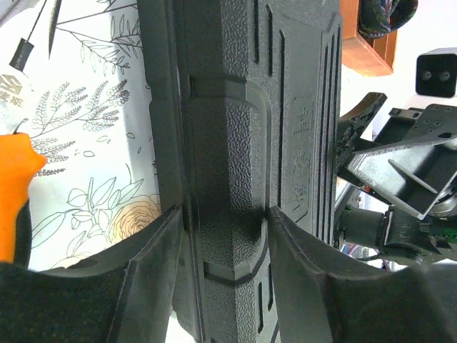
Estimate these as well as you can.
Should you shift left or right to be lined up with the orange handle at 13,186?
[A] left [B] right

A

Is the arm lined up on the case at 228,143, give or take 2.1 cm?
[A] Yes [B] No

B

